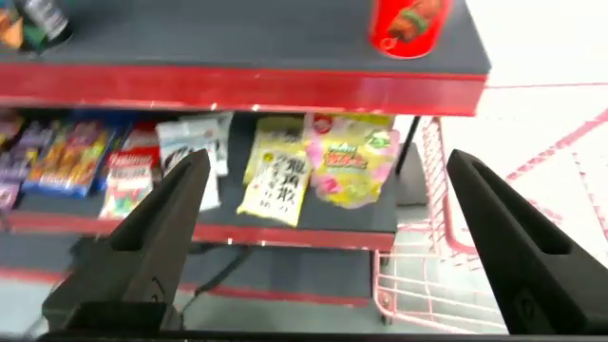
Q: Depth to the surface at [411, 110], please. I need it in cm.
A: approximately 30.5 centimeters
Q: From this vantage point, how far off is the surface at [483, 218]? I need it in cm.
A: approximately 10.0 centimeters
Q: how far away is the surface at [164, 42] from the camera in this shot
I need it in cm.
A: approximately 31.1 centimeters
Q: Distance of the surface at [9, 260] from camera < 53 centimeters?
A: no
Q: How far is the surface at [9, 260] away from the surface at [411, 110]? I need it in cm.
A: approximately 139.7 centimeters
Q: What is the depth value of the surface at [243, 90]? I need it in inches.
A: approximately 11.8 inches
